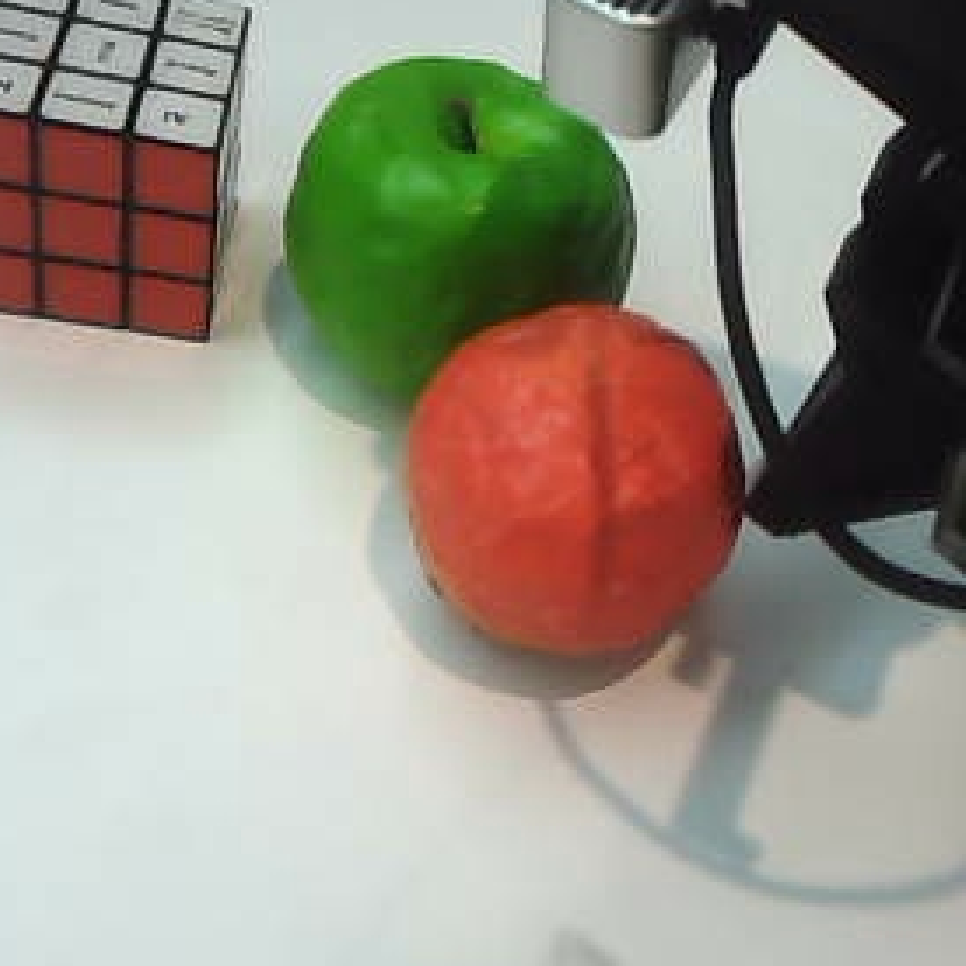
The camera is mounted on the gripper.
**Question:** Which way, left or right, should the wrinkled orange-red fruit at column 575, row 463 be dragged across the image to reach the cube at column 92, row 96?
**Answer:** Left.

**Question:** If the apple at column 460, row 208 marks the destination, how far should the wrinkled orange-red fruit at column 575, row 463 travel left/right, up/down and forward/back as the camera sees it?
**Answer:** 2.6cm left, 5.5cm up, 3.7cm forward.

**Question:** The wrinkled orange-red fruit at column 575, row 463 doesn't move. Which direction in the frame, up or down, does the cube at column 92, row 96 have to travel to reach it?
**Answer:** Down.

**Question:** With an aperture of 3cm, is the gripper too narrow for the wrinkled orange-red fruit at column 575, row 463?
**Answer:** Yes.

